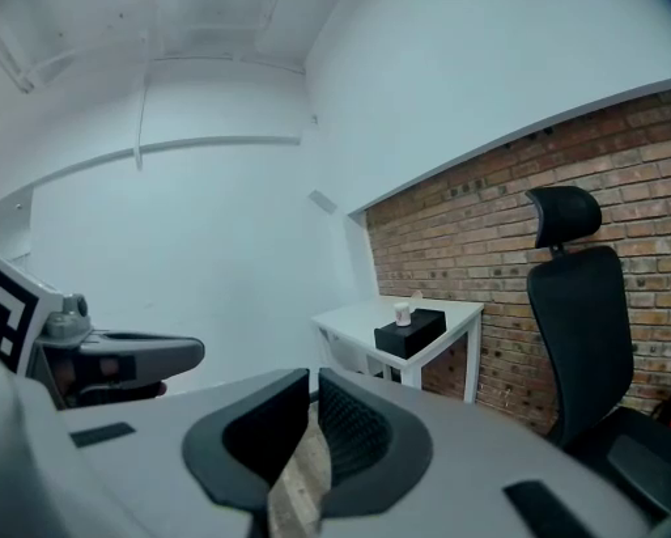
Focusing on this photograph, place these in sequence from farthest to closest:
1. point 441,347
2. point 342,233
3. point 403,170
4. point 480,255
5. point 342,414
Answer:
point 342,233, point 403,170, point 480,255, point 441,347, point 342,414

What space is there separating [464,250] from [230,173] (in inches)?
60.05

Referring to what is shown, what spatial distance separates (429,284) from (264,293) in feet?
3.46

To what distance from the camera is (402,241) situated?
49.84 inches

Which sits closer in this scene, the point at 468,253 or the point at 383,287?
the point at 468,253

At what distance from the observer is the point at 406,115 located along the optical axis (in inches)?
33.64

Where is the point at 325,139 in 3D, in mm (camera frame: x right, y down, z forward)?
(-69, -1083, 1495)

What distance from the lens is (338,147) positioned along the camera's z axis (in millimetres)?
1373

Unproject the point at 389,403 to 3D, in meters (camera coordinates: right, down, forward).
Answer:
(0.022, 0.053, 0.068)

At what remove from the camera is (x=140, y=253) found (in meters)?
0.90

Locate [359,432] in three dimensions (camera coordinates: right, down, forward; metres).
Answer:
(0.011, 0.067, 0.067)

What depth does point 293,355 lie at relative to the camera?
134.7 cm

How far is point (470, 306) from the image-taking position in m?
0.86

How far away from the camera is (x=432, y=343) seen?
2.085 feet

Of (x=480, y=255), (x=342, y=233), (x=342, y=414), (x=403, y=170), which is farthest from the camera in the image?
(x=342, y=233)

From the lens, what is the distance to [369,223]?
1.50m

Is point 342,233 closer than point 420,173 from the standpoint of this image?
No

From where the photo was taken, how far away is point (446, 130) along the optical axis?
2.354 feet

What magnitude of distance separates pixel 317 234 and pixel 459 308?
106.8 centimetres

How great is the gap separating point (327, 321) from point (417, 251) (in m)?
0.68

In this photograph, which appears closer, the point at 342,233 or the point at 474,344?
the point at 474,344

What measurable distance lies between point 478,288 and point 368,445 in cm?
107.3

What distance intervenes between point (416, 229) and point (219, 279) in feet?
4.16
